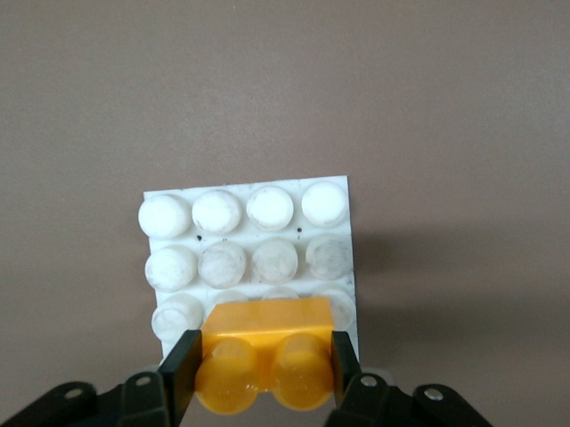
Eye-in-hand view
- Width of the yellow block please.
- The width across the yellow block works out to 0.053 metres.
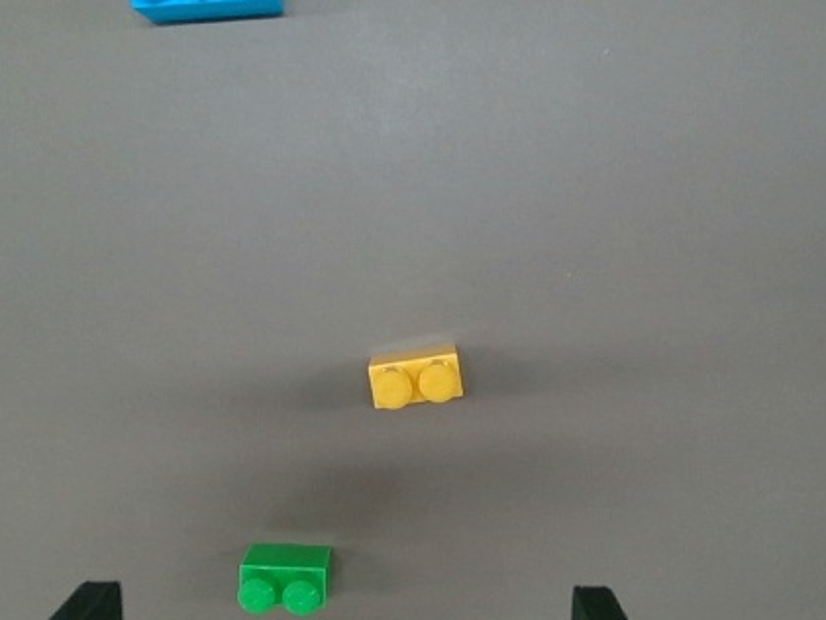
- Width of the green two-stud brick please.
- The width across the green two-stud brick works out to 0.064 metres.
